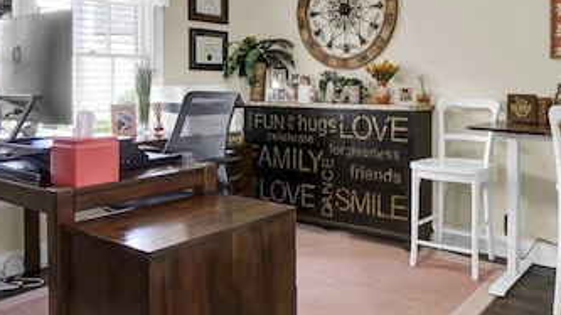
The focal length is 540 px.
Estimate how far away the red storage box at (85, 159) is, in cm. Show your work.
Endpoints: (50, 162), (119, 162)
Real span: about 23.4 cm
Span in the image = 119 - 50 = 69 px
Depth = focal length * real span / span in the image = 540 * 23.4 / 69 = 183.1 cm
